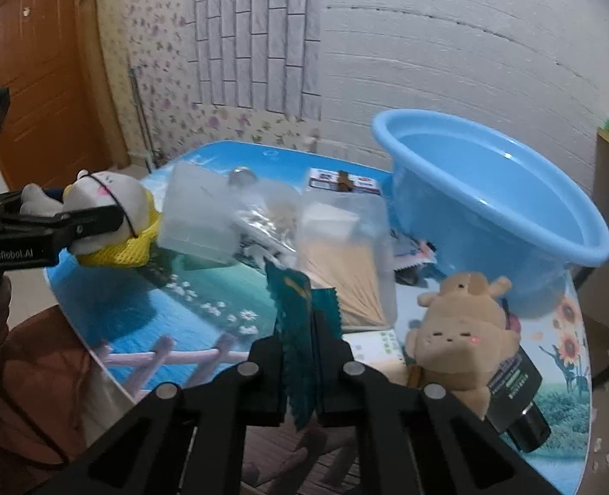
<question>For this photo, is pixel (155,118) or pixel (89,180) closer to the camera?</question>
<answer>pixel (89,180)</answer>
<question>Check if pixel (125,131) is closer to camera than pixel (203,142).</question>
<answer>no</answer>
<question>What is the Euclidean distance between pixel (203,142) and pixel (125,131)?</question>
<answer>approx. 877 mm</answer>
